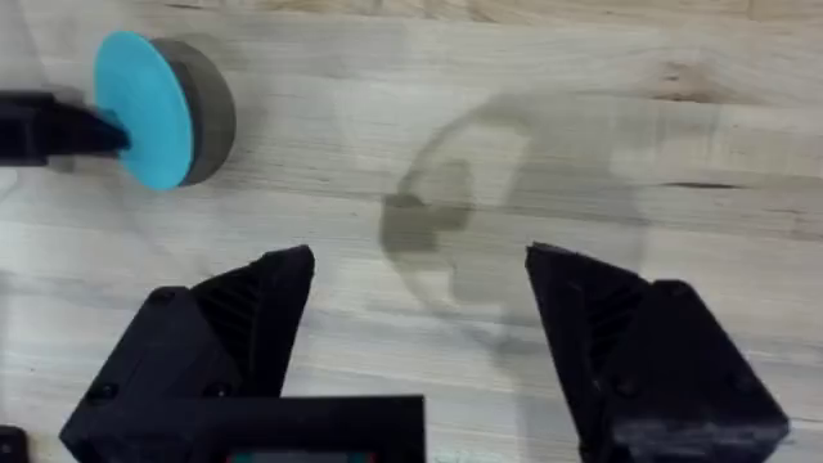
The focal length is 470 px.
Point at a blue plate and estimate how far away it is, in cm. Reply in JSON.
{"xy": [138, 90], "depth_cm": 34.2}
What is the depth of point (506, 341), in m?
0.372
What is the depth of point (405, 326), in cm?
38.0
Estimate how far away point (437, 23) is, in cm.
34.0
